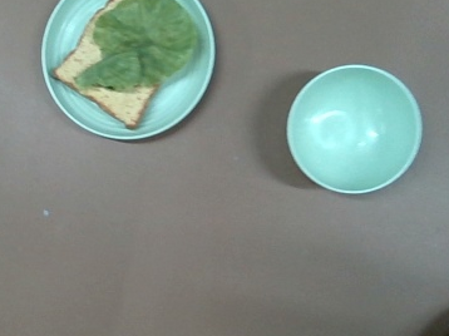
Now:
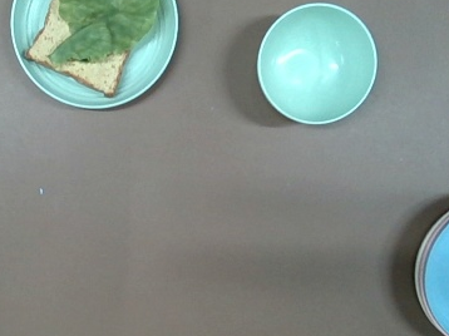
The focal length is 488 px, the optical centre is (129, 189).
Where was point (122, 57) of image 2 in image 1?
[149, 90]
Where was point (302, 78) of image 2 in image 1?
[337, 141]
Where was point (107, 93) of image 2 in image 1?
[128, 124]
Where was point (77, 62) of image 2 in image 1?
[102, 88]
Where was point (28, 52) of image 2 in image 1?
[55, 71]
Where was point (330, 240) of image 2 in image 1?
[342, 319]
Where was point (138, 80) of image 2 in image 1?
[163, 117]
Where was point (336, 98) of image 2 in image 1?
[370, 168]
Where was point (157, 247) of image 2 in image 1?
[154, 293]
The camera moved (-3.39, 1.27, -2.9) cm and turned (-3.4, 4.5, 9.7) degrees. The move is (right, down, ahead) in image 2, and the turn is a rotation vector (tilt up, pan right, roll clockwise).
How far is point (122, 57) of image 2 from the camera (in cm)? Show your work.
In image 1: (149, 90)
Lens distortion: small
Without the rotation = (149, 90) rotated by (3.4, -4.5, -9.7) degrees = (91, 61)
Shift in x = 91 - 122 = -31 px
Pixels from centre = 91 - 129 = -38 px
Depth = (focal length * move right - pixels from centre * move ahead) / shift = (488 * (-3.39) - (-38) * (-2.9)) / (-31) = (-1654.32 - 110.2) / (-31) = -1764.52 / (-31) = 56.9 cm
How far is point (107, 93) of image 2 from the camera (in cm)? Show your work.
In image 1: (128, 124)
Lens distortion: small
Without the rotation = (128, 124) rotated by (3.4, -4.5, -9.7) degrees = (76, 98)
Shift in x = 76 - 107 = -31 px
Pixels from centre = 76 - 129 = -53 px
Depth = (focal length * move right - pixels from centre * move ahead) / shift = (488 * (-3.39) - (-53) * (-2.9)) / (-31) = (-1654.32 - 153.7) / (-31) = -1808.02 / (-31) = 58.3 cm
